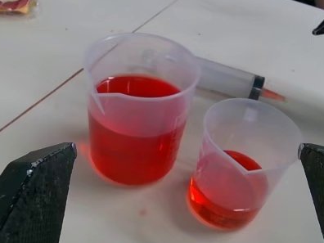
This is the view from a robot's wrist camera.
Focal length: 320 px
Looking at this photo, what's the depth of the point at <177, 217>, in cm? approximately 27.2 centimetres
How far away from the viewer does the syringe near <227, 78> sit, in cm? approximately 40.9 centimetres
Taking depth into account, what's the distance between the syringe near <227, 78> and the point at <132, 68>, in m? approximately 0.153 metres
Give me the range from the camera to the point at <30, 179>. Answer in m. approximately 0.070 metres
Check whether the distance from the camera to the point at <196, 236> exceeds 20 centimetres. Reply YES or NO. YES
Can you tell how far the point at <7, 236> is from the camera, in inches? approximately 2.3 inches
